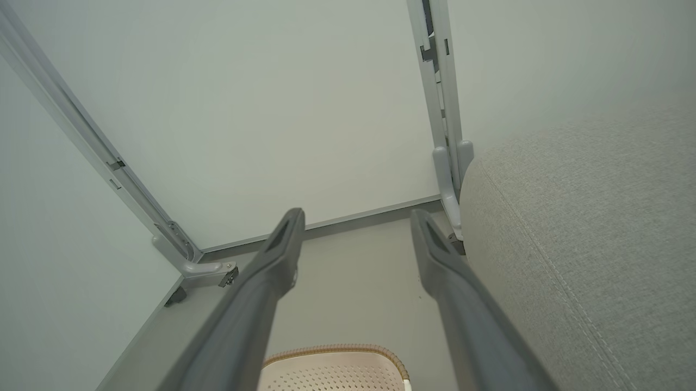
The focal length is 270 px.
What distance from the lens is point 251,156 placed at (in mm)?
819

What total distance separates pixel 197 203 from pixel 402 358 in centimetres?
80.8

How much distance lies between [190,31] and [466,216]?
767 mm

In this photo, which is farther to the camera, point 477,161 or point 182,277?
point 182,277

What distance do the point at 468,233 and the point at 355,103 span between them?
0.437 metres

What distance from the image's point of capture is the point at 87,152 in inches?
28.53

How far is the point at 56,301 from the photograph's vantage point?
1.965ft

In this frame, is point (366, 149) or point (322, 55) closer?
point (322, 55)

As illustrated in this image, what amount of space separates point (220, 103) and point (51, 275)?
58.7 cm

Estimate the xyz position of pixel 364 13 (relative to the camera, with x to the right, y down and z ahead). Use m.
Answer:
(0.040, -0.418, 0.604)

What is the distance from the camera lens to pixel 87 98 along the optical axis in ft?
2.453

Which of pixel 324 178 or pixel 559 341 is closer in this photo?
pixel 559 341

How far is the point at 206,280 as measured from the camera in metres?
0.957

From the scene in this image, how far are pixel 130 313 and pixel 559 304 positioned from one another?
3.277 feet

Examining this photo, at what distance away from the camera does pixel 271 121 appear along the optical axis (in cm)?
75.6

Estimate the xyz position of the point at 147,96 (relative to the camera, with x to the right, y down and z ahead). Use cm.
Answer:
(-56.3, -27.9, 73.6)

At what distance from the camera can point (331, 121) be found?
2.440 feet

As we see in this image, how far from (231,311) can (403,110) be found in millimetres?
719

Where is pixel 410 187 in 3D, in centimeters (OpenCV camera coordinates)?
(19.7, -2.2, 83.2)

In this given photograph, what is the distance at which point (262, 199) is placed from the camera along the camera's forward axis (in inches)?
35.47

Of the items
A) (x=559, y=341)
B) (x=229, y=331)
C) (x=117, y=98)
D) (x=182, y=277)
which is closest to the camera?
(x=229, y=331)

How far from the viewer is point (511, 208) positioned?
344 millimetres

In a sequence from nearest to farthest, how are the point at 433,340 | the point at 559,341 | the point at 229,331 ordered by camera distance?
the point at 229,331 → the point at 559,341 → the point at 433,340
